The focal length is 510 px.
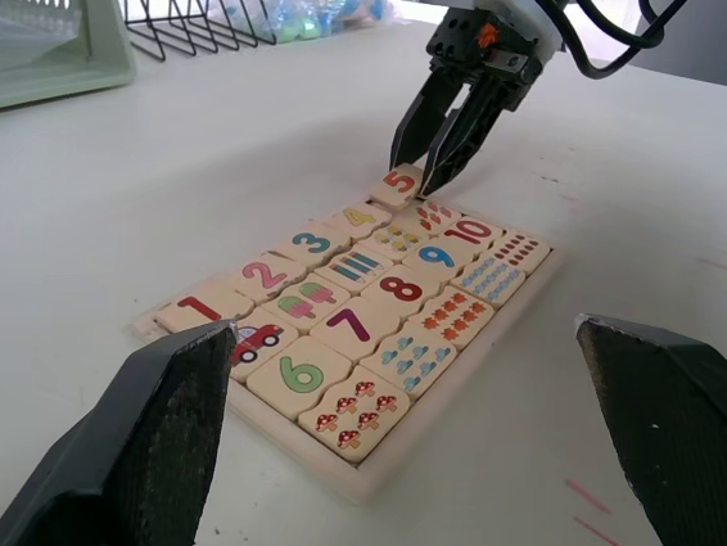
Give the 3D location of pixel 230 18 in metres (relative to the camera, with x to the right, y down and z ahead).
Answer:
(-0.185, -0.353, 0.702)

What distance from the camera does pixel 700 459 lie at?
0.067 metres

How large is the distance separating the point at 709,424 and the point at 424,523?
0.111 meters

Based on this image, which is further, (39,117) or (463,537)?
(39,117)

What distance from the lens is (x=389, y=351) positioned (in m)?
0.210

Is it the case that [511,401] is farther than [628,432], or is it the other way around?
[511,401]

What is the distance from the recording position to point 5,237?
0.258m

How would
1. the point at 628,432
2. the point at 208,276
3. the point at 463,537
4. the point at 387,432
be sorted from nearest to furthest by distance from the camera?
1. the point at 628,432
2. the point at 463,537
3. the point at 387,432
4. the point at 208,276

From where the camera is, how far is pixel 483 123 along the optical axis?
0.957 ft

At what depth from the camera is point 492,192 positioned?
350 mm

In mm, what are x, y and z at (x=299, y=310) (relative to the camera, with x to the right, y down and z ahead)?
(-29, 17, 227)

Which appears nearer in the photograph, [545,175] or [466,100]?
[466,100]

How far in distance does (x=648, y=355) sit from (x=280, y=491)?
4.81 inches

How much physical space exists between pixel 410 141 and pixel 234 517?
0.243 metres

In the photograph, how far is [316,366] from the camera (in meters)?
0.200

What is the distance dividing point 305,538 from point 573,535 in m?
0.084

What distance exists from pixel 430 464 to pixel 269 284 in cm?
11.3

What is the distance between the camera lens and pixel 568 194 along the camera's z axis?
0.355m

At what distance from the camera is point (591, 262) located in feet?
0.939

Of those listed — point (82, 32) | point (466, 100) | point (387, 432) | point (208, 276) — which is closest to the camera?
point (387, 432)

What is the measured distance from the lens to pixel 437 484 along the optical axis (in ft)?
0.547

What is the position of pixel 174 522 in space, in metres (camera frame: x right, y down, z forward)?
(-0.026, 0.035, 0.069)

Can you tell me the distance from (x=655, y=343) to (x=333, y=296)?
17.0cm
